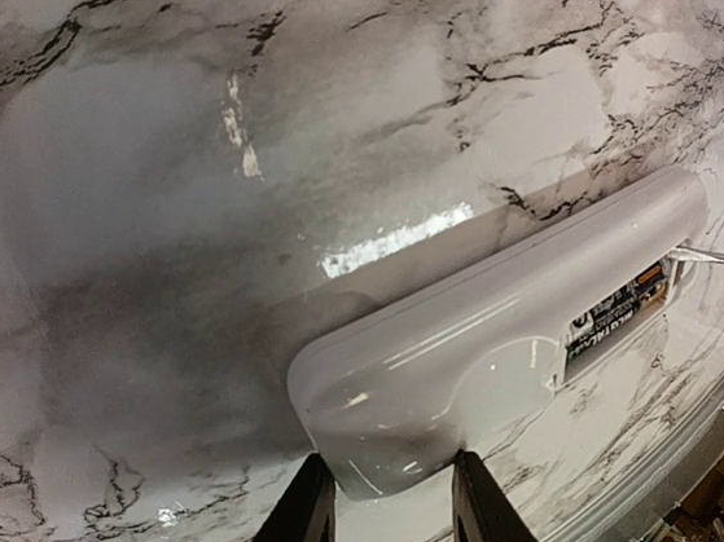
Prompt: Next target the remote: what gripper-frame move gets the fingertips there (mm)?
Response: Travel 17 millimeters to the right, 37 millimeters up and 3 millimeters forward.

